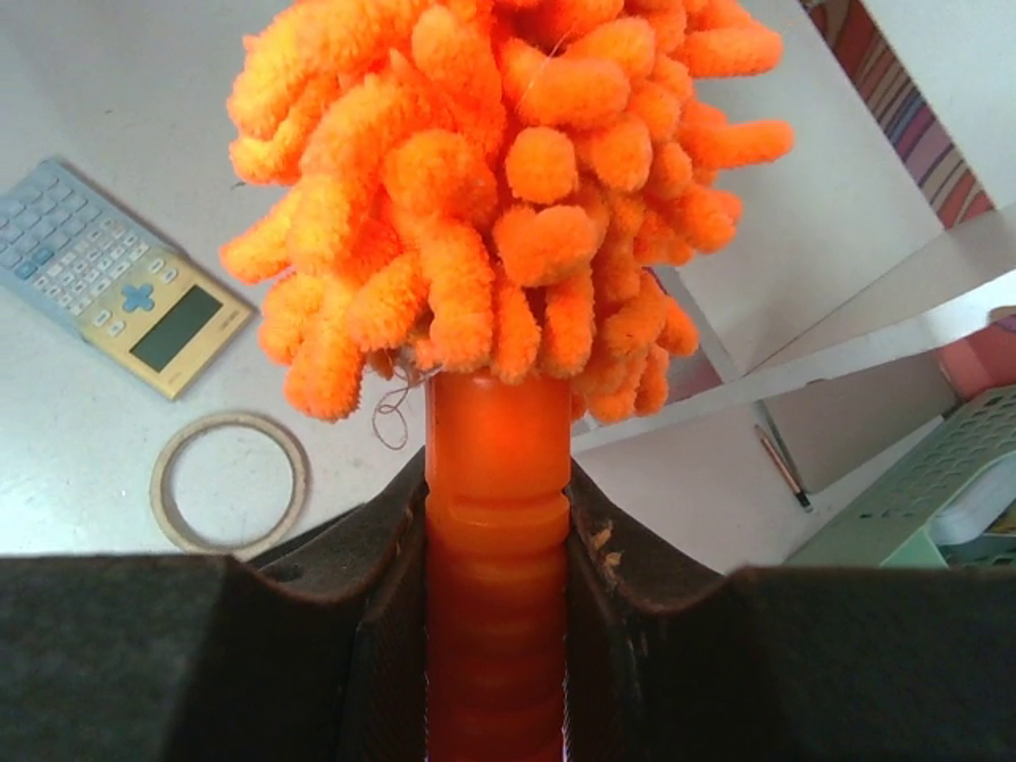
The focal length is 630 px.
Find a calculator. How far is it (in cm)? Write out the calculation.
Pixel: (83, 261)
Endpoints: (68, 331), (147, 228)
Apparent size = sqrt((147 - 68)^2 + (331 - 228)^2) = 130 px
Actual size ≈ 8.2 cm
Depth = focal length * actual size / apparent size = 630 * 8.2 / 130 = 39.7 cm
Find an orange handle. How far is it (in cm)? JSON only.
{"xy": [499, 437], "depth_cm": 9.9}
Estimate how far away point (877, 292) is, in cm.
24.6
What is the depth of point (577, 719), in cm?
8.8
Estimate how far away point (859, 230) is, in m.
0.277
